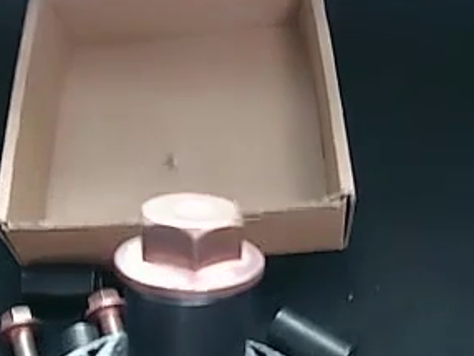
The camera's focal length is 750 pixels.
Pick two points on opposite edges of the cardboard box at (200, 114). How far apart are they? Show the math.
True size ≈ 16.0 cm
Endpoints: (7, 125), (340, 107)
Size in pixels = √((340 − 7)² + (125 − 107)²) = 333 px
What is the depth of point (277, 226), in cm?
33.4
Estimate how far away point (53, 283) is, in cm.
35.2
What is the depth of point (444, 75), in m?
0.408
